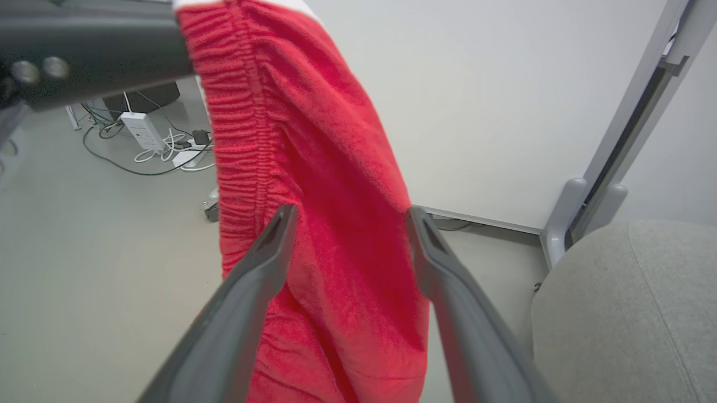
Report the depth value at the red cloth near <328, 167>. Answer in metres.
About 0.108 m.

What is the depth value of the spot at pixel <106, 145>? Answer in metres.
Roughly 1.298 m.

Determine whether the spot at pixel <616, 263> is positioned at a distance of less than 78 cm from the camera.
yes

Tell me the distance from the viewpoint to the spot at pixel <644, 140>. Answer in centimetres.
Around 51.4 cm.

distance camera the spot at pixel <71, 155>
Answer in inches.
I'd estimate 48.7 in.

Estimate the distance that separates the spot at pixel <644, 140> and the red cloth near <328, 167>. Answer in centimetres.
Looks like 70.6 cm.

